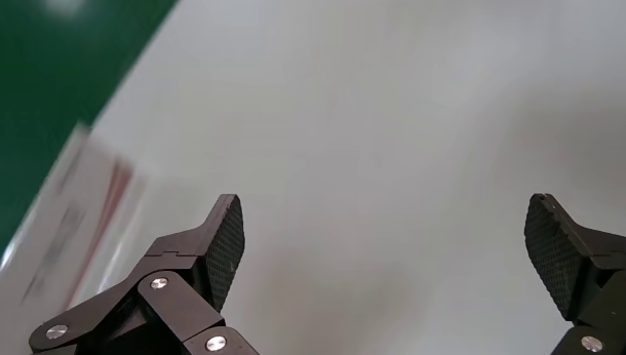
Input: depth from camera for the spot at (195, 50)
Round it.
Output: about 49 cm
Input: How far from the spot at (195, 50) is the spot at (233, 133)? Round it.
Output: about 11 cm
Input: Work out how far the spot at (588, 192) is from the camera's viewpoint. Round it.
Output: about 42 cm
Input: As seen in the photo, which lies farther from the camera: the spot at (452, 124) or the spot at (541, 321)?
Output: the spot at (452, 124)
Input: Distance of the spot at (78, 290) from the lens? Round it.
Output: about 41 cm
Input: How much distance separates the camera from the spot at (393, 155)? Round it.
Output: about 44 cm
